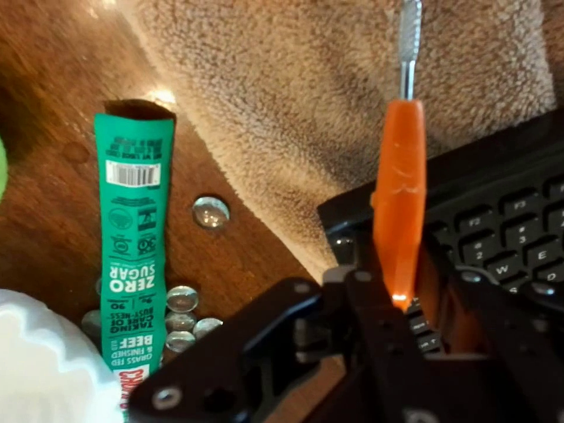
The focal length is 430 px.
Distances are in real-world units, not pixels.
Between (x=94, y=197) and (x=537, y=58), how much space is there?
8.00 inches

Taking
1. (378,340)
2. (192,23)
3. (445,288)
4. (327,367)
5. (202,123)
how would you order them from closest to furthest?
1. (378,340)
2. (445,288)
3. (192,23)
4. (202,123)
5. (327,367)

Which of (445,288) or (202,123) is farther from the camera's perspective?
(202,123)

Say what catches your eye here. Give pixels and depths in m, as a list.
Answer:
- keyboard (560, 235): 0.187 m
- shaft (409, 43): 0.150 m

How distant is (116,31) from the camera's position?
172mm

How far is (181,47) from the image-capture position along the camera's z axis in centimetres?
15.5

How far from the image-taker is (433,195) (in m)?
0.169

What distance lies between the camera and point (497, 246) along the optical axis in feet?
0.608

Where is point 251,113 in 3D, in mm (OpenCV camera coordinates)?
(-12, -39, 170)

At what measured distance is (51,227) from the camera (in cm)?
22.7

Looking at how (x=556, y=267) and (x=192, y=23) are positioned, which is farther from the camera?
(x=556, y=267)

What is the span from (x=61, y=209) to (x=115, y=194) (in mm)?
41

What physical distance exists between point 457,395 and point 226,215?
0.510 ft

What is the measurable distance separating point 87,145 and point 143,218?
0.040 m

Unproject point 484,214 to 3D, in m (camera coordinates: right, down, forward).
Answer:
(0.082, 0.001, 0.170)

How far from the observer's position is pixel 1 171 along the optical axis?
17.5 centimetres

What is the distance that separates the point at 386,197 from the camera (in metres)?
0.148

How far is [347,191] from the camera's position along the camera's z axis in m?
0.195
